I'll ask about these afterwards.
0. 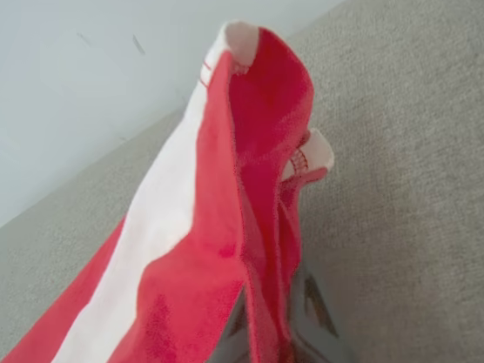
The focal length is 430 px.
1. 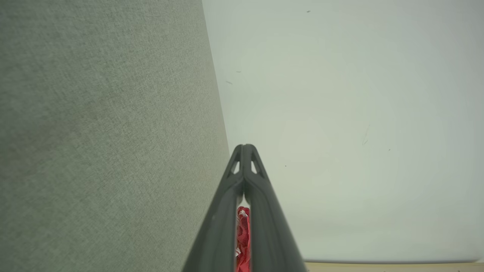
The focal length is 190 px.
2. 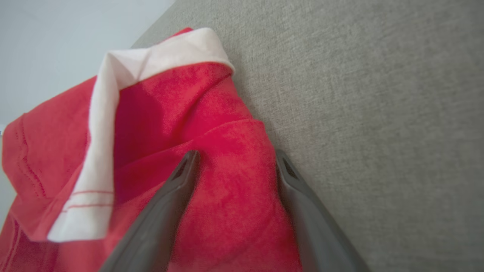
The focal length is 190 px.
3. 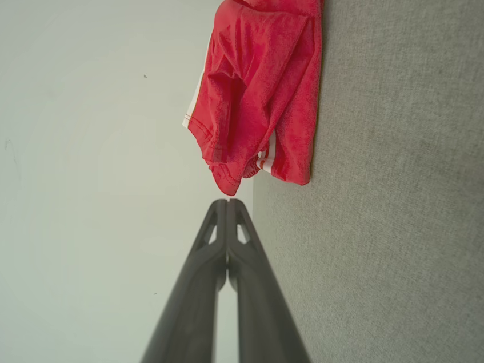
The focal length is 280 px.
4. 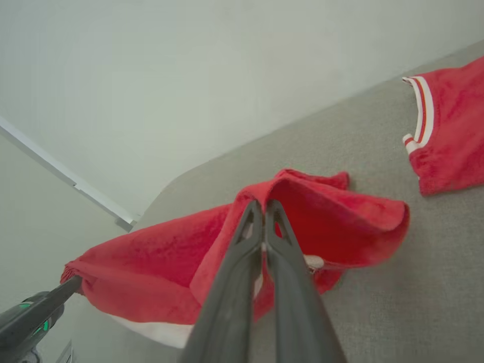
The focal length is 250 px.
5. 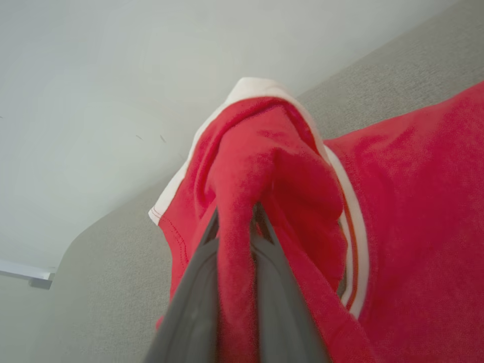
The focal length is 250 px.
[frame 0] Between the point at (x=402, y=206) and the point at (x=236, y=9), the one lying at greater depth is the point at (x=236, y=9).
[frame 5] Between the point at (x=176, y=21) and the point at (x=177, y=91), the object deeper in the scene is the point at (x=177, y=91).
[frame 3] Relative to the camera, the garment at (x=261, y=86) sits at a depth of 23.9 centimetres.
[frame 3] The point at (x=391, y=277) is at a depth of 17.8 centimetres.
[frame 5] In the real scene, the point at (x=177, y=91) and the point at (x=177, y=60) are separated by 5.2 centimetres, point to point.
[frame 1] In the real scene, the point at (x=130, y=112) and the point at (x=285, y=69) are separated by 47.3 centimetres, point to point.
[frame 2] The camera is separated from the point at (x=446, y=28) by 5.8 centimetres.
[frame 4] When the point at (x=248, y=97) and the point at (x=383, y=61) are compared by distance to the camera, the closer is the point at (x=383, y=61).
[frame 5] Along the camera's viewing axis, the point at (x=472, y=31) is 19.7 centimetres out.
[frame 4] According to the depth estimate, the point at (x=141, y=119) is 81.9 centimetres from the camera.
